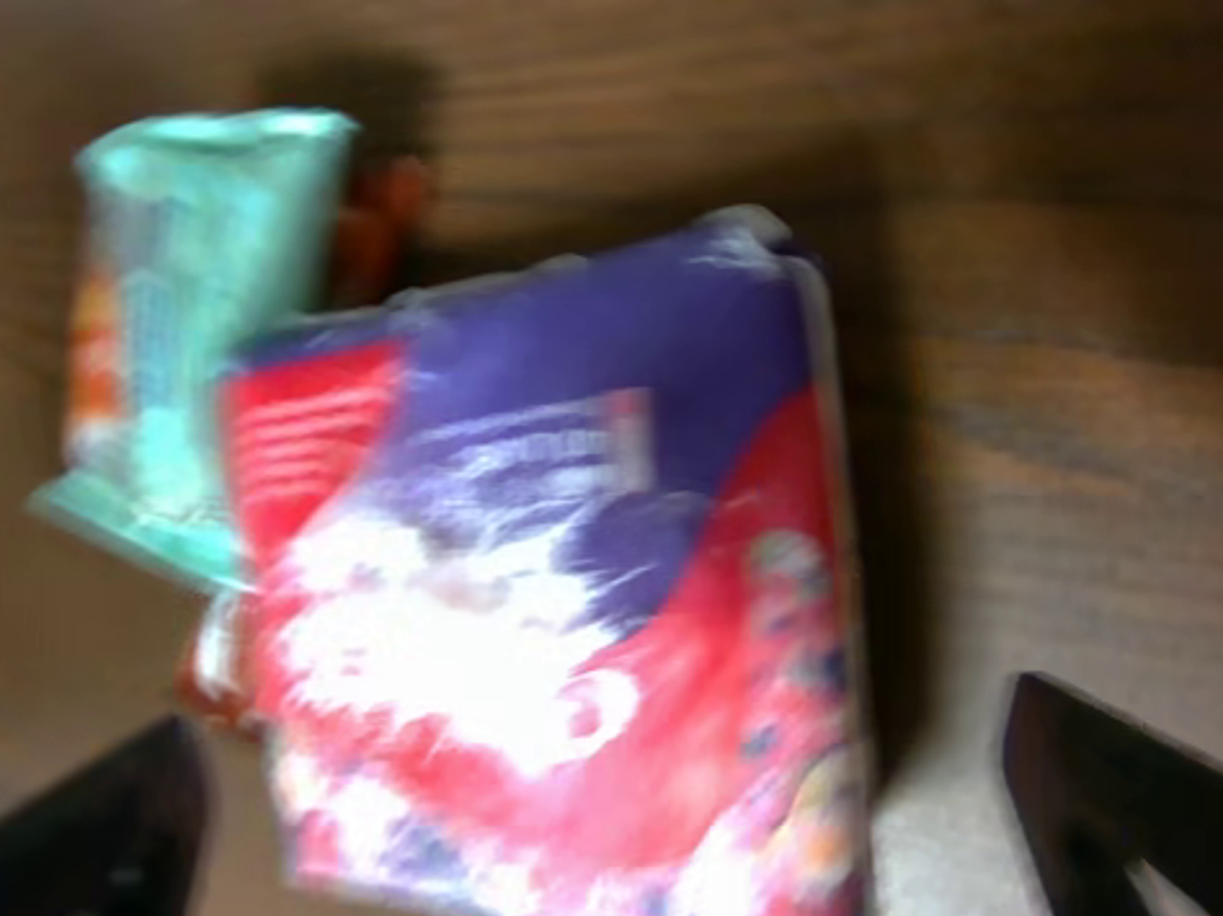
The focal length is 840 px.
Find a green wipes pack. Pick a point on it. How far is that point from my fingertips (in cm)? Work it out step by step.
Where the fingertips would meet: at (576, 768), depth ~ 9.5 cm
Green wipes pack: at (210, 184), depth ~ 18.7 cm
Forward = object depth - fingertip depth = 18.7 - 9.5 = 9.2 cm
Right of the fingertips ~ -8.2 cm
Down from the fingertips ~ -9.7 cm
Straight-line distance = sqrt(forward**2 + right**2 + down**2) = sqrt(9.2**2 + (-8.2)**2 + (-9.7)**2) = 15.7 cm
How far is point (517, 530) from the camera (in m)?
0.132
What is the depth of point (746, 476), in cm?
12.0
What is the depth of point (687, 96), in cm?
17.7
